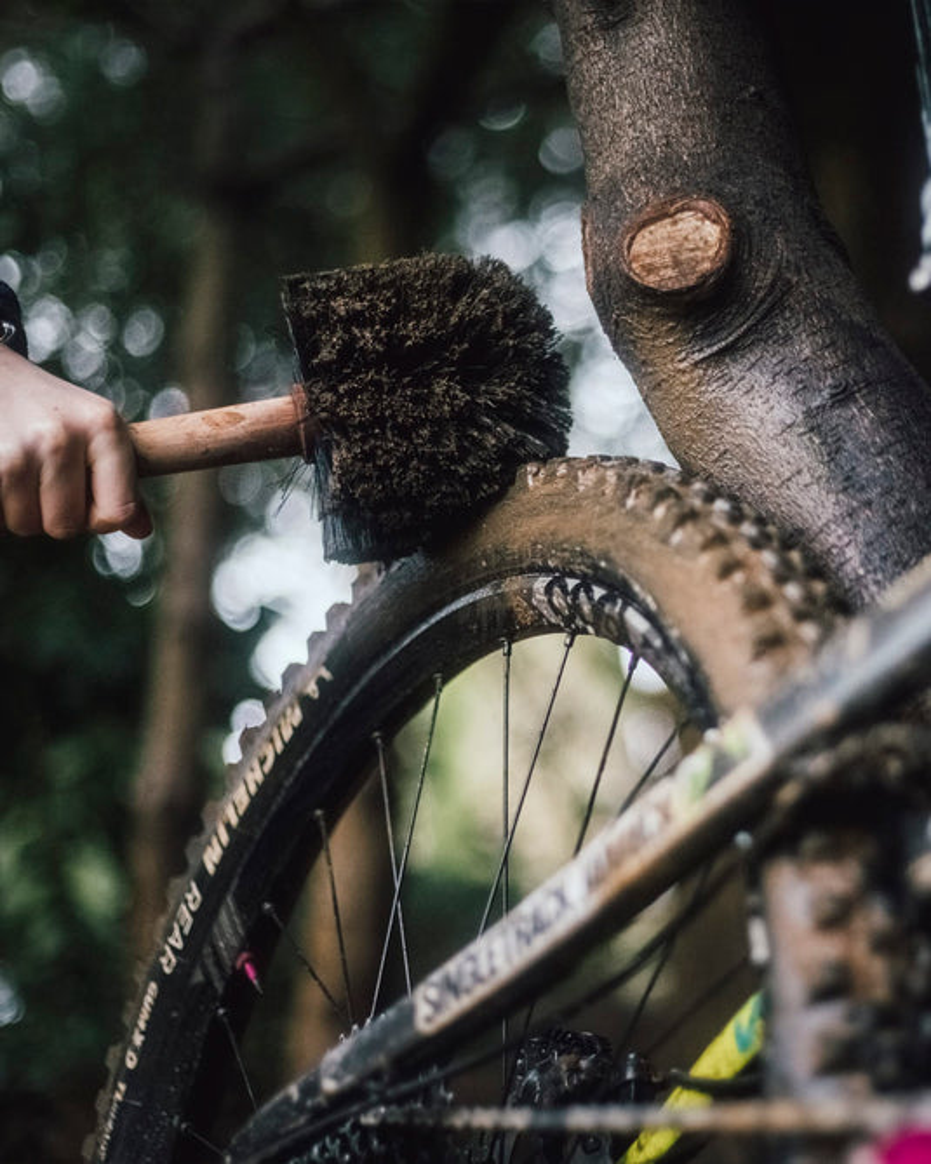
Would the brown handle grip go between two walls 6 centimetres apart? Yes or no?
yes

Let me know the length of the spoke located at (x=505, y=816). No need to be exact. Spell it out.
twenty-seven centimetres

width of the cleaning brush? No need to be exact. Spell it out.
sixteen centimetres

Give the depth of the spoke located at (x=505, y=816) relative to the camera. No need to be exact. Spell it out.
one hundred thirteen centimetres

